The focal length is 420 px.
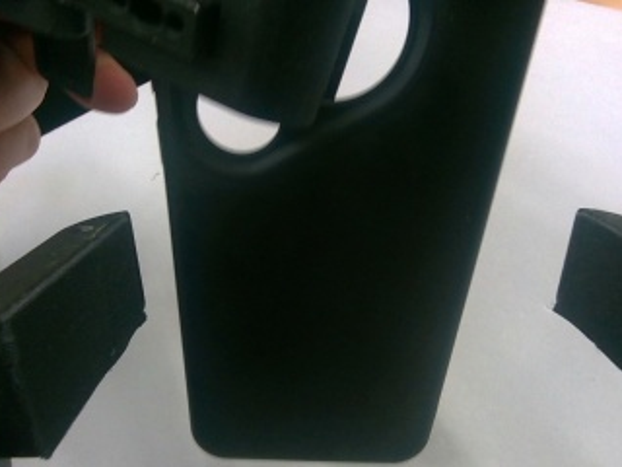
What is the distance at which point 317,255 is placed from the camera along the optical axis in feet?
0.308

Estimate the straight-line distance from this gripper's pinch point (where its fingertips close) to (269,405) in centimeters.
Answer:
4.5

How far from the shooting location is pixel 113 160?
34.9 cm

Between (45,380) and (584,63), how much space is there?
359mm

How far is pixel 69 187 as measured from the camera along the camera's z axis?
0.340m

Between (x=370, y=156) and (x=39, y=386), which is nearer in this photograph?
(x=39, y=386)

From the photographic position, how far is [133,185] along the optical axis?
32.1 cm

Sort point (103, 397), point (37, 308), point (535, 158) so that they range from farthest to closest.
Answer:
point (535, 158), point (103, 397), point (37, 308)

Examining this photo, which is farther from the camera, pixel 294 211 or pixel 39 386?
pixel 294 211

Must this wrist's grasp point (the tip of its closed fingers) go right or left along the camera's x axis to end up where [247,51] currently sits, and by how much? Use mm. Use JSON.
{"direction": "left", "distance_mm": 21}

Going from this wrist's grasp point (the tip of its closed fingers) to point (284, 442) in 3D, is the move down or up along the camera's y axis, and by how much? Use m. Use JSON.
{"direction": "down", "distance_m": 0.052}

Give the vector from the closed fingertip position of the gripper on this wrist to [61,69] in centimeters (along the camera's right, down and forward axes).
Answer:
(-8.0, -5.2, 0.6)

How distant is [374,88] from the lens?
0.080 m

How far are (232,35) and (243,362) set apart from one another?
7.6 cm

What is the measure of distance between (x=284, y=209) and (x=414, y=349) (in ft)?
0.158

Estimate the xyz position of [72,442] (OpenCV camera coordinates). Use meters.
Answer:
(-0.114, 0.100, 0.204)

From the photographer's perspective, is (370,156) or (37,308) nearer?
(37,308)

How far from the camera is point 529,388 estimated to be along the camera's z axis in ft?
0.563

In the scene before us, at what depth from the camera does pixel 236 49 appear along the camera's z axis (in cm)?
6.6

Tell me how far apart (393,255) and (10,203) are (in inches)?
14.40

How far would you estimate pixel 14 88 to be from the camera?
11.7cm

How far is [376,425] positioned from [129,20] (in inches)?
4.28

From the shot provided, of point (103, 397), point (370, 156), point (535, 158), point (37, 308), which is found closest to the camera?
point (37, 308)

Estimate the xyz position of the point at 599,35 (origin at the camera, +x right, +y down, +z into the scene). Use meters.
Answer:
(0.218, -0.149, 0.311)

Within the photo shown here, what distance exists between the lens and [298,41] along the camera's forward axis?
64mm

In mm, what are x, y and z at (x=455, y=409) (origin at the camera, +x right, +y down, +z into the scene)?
(60, 73, 173)

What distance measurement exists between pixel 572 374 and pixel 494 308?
1.60 inches
